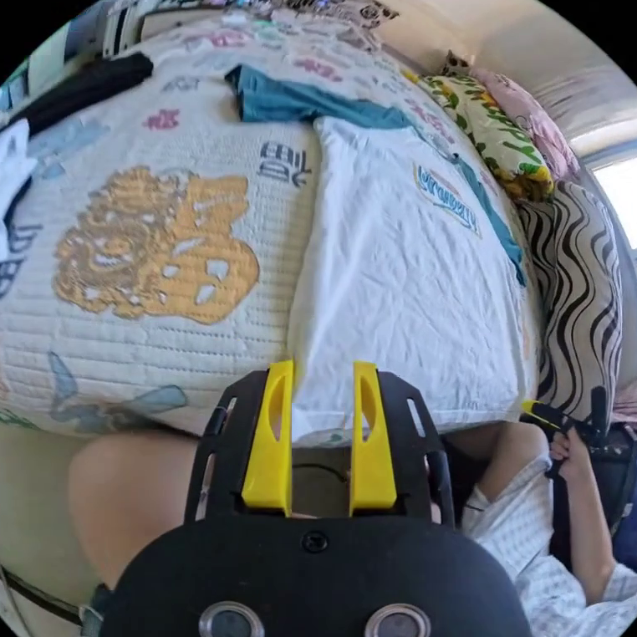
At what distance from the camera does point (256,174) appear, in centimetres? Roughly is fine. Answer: Close to 22 cm.
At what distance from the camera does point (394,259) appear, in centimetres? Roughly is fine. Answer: Close to 26 cm.
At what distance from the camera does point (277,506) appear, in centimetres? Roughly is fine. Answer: Close to 5 cm.
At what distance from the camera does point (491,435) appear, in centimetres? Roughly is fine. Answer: Close to 37 cm.
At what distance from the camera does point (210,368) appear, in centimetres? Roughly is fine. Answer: Close to 16 cm.
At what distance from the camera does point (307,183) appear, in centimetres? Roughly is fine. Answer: Close to 24 cm.
